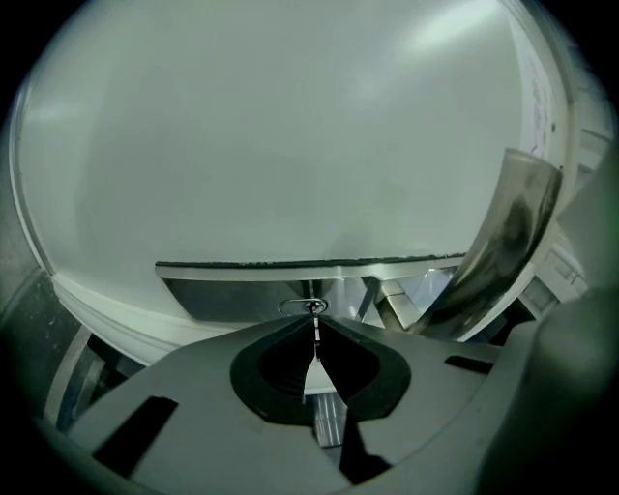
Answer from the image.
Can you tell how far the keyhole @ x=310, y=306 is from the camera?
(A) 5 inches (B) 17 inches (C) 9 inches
A
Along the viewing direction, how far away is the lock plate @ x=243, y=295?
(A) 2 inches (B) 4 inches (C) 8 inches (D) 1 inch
B
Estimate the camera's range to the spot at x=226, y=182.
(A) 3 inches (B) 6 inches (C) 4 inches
A
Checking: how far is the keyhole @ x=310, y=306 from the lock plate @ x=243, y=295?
2 inches
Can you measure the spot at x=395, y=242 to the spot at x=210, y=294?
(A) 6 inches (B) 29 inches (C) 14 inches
A
